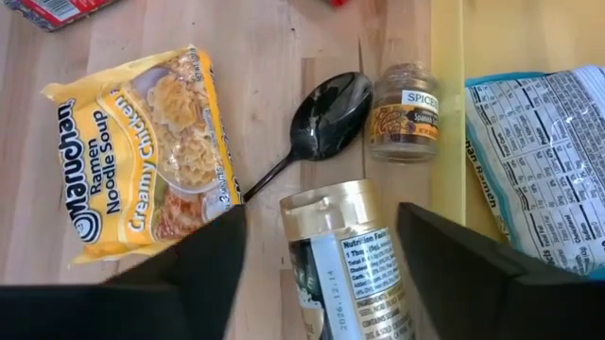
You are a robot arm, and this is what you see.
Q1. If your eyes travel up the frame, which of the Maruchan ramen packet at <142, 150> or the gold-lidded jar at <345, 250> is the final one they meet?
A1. the Maruchan ramen packet

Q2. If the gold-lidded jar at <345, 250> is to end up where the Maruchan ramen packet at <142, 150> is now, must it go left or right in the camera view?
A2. left

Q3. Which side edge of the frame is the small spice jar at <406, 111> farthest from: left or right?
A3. left

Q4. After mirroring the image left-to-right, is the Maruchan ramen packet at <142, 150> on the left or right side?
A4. right

